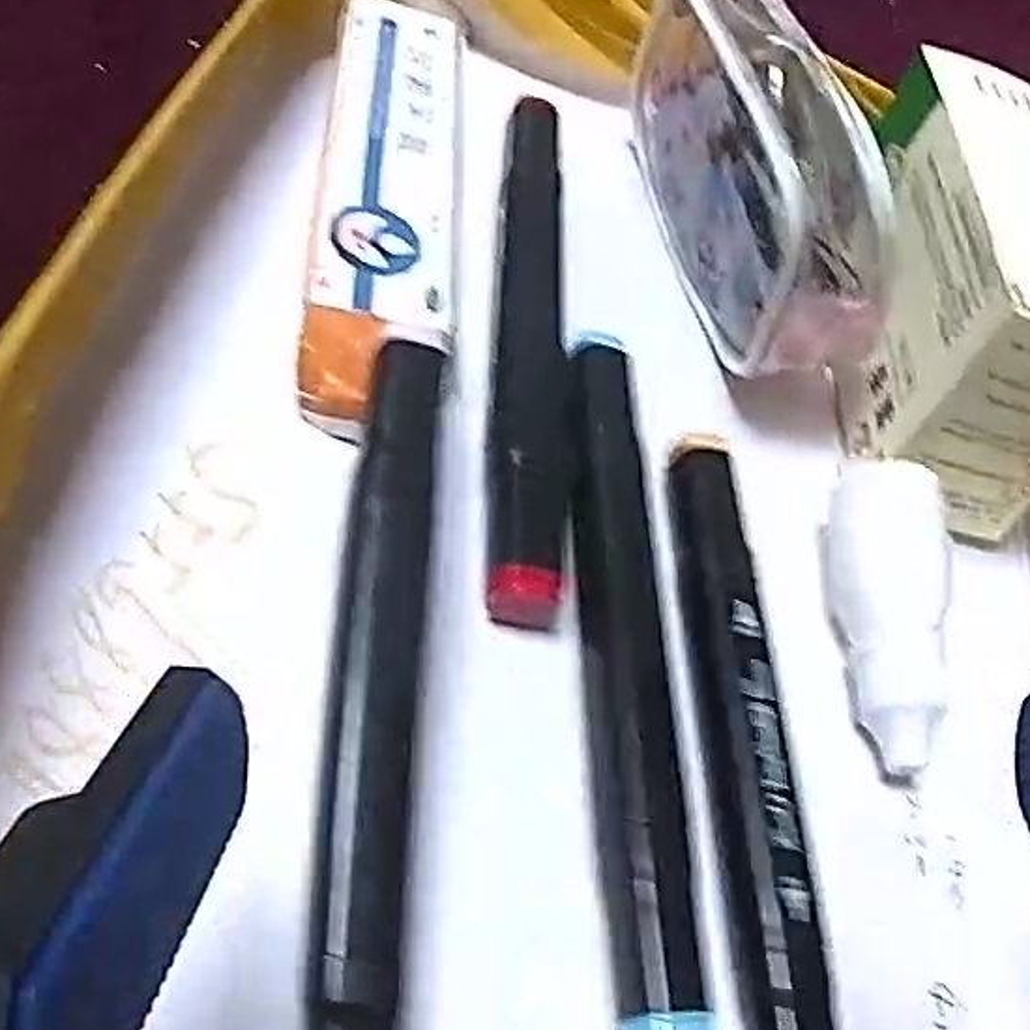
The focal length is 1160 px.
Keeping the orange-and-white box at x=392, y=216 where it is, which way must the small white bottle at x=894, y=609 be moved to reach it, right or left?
Left.

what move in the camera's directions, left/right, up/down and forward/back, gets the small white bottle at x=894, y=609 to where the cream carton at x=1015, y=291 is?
Right: 2.4 cm / up: 6.4 cm / back: 0.2 cm.

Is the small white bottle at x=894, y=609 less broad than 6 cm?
Yes.

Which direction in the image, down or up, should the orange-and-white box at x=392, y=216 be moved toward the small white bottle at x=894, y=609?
Down.

